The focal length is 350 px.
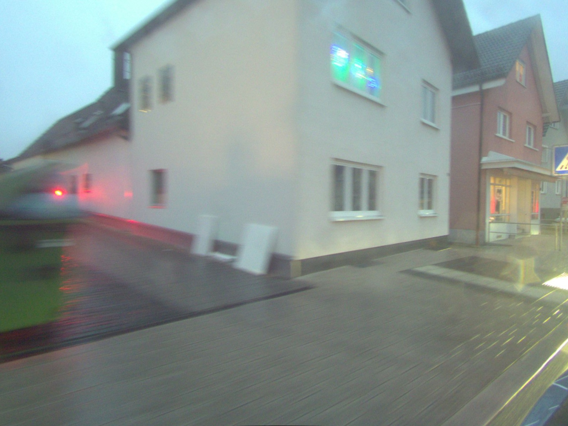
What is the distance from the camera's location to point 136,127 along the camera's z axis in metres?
11.2

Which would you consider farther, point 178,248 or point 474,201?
point 474,201

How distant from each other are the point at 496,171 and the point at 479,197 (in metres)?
1.31

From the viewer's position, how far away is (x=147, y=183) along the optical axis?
10.7 meters

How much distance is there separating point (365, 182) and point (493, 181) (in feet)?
33.5

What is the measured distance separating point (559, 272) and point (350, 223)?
195 inches

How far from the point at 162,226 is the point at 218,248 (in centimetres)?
265

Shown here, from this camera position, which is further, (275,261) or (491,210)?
(491,210)

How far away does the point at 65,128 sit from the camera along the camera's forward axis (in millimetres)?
19200

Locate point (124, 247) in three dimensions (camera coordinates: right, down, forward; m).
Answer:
(-3.94, 0.82, 8.69)

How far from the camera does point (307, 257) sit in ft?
22.4

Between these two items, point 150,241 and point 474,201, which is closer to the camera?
point 150,241

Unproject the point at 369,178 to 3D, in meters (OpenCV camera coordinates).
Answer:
(2.20, -0.85, 9.13)

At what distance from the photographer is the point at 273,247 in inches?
277

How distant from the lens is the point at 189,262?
7451mm

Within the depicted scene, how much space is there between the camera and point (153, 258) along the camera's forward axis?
768 cm

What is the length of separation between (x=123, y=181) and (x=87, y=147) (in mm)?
3548

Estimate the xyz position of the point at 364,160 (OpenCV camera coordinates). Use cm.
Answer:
(187, -118, 824)

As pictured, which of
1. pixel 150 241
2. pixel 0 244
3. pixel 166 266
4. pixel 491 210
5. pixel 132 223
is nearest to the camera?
pixel 0 244

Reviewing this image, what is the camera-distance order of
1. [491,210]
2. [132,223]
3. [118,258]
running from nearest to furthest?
1. [118,258]
2. [132,223]
3. [491,210]

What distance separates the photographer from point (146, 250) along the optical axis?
8.47m

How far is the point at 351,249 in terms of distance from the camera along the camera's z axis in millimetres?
7938

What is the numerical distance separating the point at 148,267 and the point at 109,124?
797 centimetres
